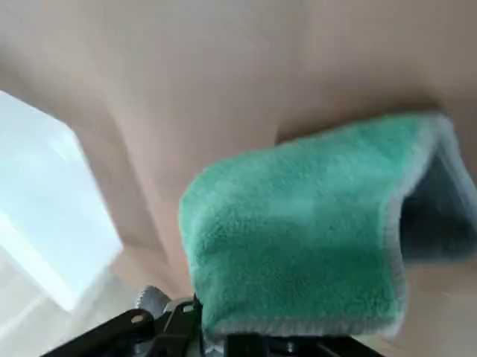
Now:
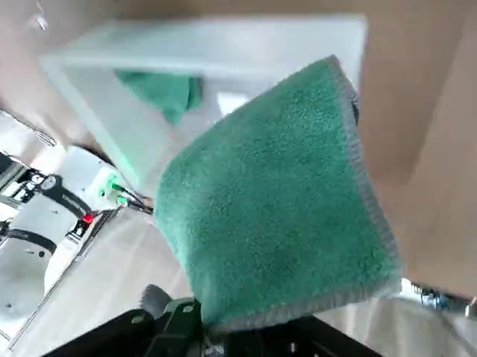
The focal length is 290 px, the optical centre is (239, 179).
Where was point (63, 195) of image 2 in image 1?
out of view
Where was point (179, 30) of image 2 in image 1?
out of view
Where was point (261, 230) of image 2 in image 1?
moved
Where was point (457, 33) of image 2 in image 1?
[129, 169]
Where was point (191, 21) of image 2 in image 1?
out of view
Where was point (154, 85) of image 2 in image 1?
out of view
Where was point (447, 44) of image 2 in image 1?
[129, 174]
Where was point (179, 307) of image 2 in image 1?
on the gripper
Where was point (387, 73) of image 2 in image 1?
[107, 177]
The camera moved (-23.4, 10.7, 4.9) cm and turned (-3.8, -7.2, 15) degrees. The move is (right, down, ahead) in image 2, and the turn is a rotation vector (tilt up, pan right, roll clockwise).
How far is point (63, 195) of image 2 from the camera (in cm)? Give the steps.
Match in image 1: out of view, so can't triangulate
Estimated depth: about 61.8 cm
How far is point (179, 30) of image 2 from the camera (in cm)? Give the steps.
Match in image 1: out of view, so can't triangulate
Estimated depth: about 27.4 cm
